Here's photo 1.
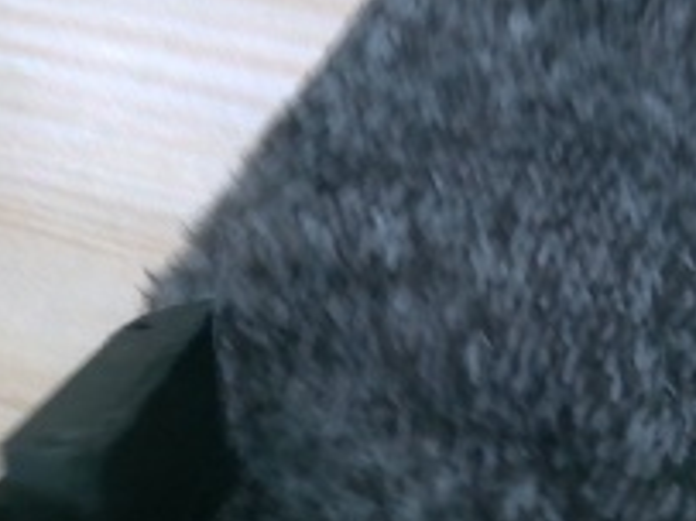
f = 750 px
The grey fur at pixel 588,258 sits 3.7 inches from the camera.
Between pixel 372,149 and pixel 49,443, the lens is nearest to pixel 49,443.
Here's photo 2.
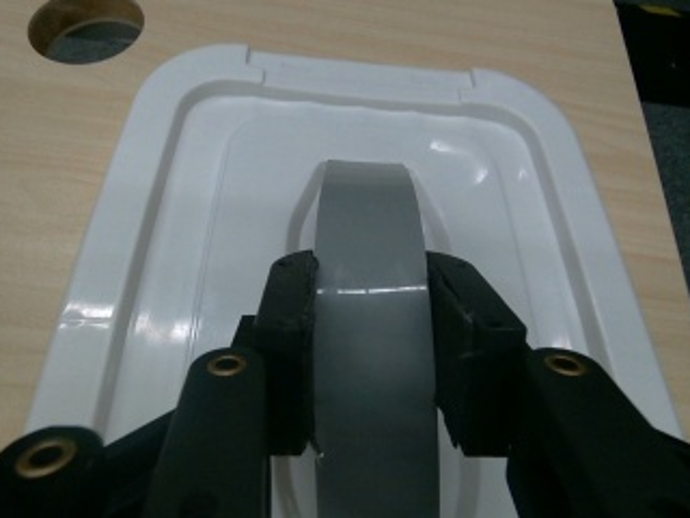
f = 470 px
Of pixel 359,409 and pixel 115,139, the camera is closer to pixel 359,409.
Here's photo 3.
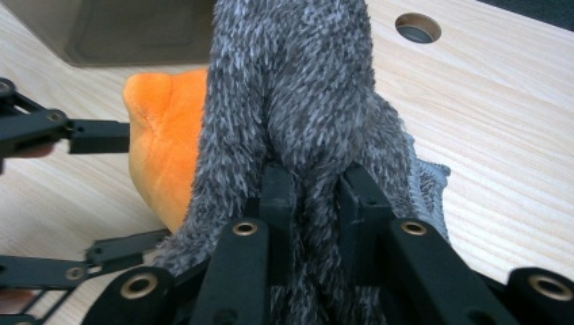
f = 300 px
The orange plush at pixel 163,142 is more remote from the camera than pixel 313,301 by 1.7 inches.
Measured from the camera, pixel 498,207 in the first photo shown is 3.8 inches away.
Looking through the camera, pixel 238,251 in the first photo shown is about 4.0 inches away.
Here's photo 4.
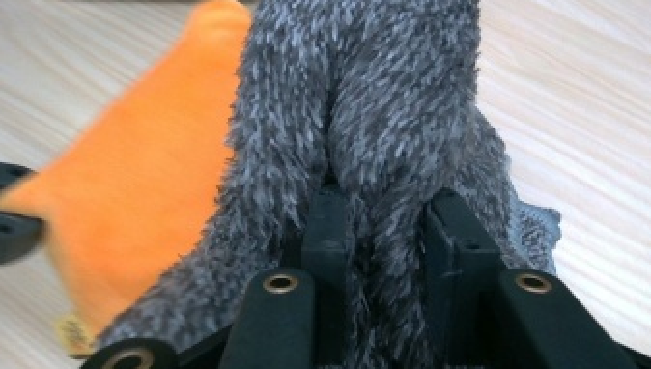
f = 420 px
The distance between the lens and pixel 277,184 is 3.5 inches.
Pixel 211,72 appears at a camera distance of 6.0 inches.
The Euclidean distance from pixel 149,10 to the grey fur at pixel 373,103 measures 9.8 inches.
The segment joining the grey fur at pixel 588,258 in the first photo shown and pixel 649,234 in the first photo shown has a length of 0.3 inches.
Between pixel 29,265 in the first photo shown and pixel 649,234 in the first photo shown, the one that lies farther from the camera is pixel 29,265 in the first photo shown.
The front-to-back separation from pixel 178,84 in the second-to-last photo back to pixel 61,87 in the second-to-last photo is 4.8 inches.
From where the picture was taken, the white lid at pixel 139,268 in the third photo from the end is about 6.2 inches away.
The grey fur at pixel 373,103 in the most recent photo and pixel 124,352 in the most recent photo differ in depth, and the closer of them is pixel 124,352 in the most recent photo.
